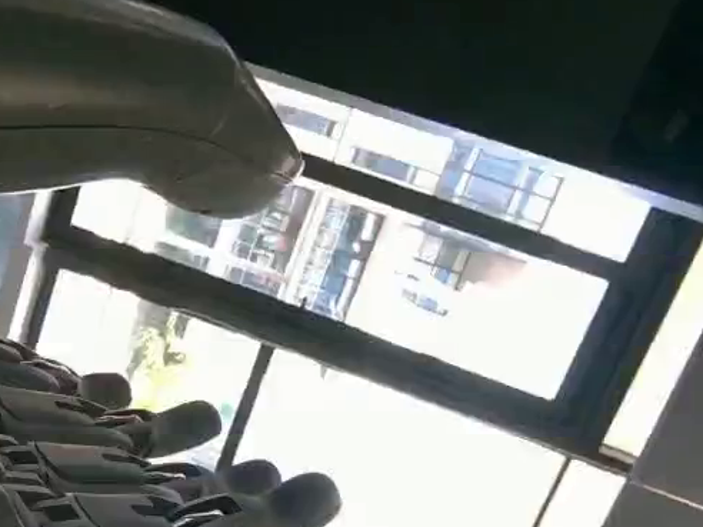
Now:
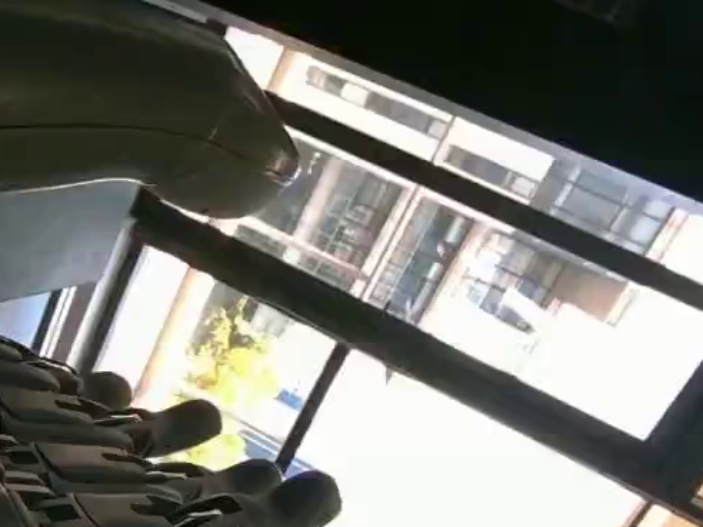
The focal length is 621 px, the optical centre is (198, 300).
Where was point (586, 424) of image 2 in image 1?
[504, 394]
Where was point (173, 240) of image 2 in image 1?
[90, 262]
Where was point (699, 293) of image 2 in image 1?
[585, 260]
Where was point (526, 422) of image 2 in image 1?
[450, 398]
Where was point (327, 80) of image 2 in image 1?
hidden
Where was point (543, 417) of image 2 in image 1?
[465, 392]
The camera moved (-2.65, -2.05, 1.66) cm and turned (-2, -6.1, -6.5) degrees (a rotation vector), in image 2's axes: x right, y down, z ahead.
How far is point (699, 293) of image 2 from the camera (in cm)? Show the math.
Same point in image 1: (585, 260)
Lens distortion: too large to triangulate
Depth ~ 169.8 cm
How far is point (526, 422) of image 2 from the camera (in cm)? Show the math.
Same point in image 1: (450, 398)
Lens distortion: small
Without the rotation = (450, 398) rotated by (2, 6.1, 6.5) degrees = (517, 413)
Disparity in x = 517 - 526 = -9 px, too small to triangulate
Depth ~ 188.4 cm
